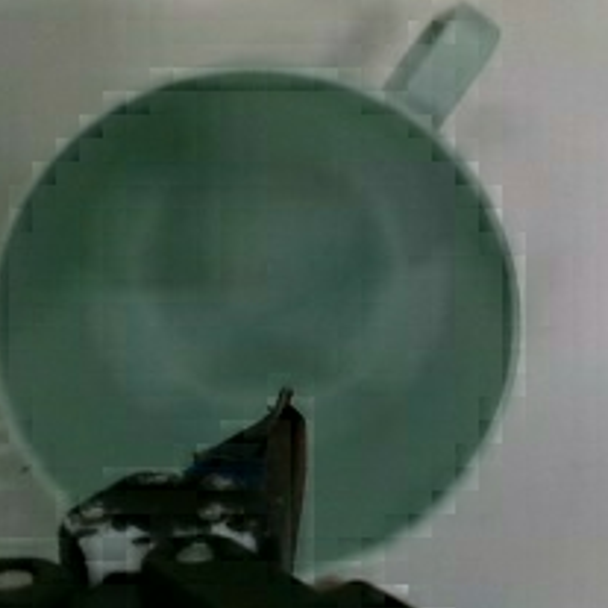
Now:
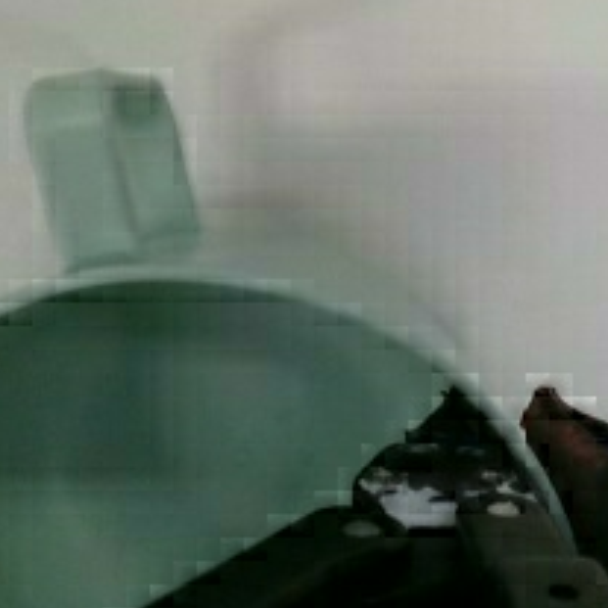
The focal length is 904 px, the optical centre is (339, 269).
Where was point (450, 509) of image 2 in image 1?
on the gripper
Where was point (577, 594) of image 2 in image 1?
on the gripper
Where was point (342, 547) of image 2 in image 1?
on the gripper
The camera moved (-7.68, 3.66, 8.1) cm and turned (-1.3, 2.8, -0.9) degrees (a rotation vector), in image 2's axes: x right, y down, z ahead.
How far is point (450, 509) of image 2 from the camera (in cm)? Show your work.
Same point in image 1: it moves with the camera, so can't triangulate
Estimated depth: about 11.4 cm
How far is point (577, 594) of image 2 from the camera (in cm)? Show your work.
Same point in image 1: it moves with the camera, so can't triangulate
Estimated depth: about 8.6 cm
